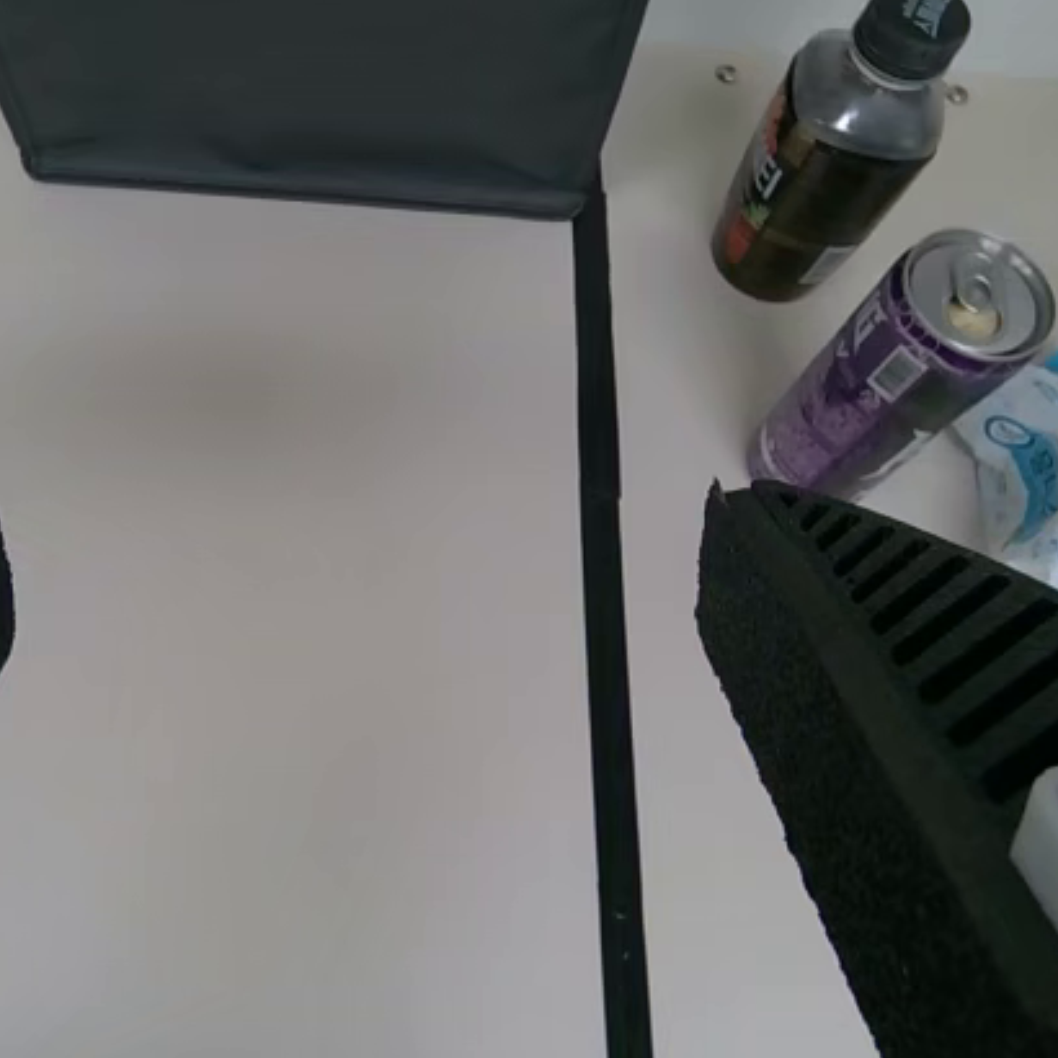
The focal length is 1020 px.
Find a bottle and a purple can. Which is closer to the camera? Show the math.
Bottle: at (852, 119), depth ~ 42.1 cm
Purple can: at (961, 308), depth ~ 35.4 cm
Comparison: 35.4 < 42.1
Closer to the camera: purple can
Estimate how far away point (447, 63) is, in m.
0.45
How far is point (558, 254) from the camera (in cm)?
53.0
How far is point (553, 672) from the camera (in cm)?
43.8
